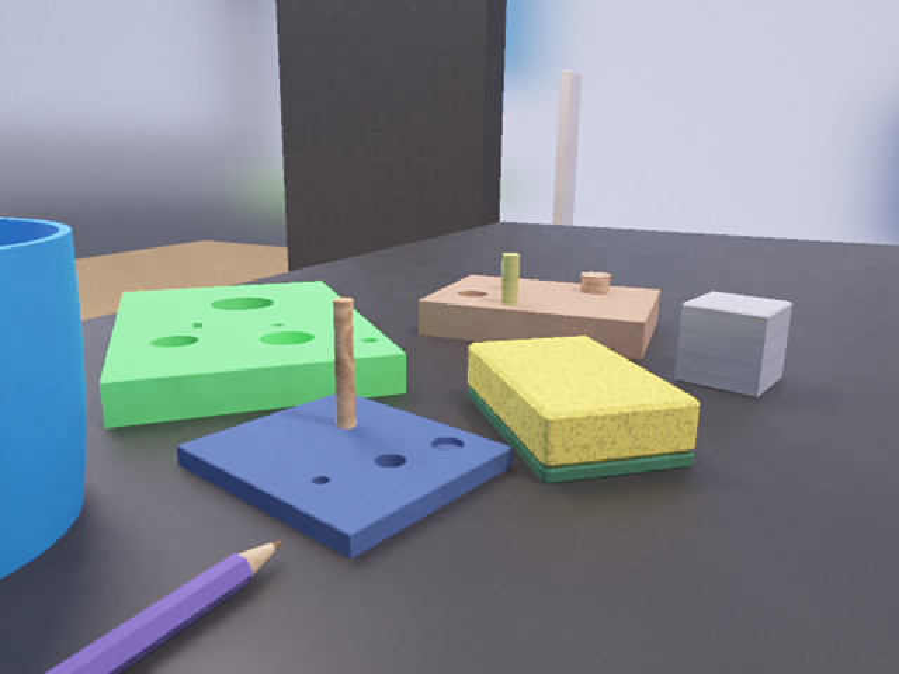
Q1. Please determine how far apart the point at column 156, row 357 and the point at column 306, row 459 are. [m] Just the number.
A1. 0.122

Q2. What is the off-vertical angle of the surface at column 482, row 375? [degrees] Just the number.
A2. 0

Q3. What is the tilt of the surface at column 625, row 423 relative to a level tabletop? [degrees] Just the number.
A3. 90

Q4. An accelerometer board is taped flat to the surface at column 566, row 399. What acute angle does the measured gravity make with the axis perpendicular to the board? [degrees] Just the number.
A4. 0

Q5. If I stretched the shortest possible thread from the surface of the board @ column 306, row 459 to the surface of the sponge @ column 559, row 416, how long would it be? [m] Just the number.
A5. 0.005

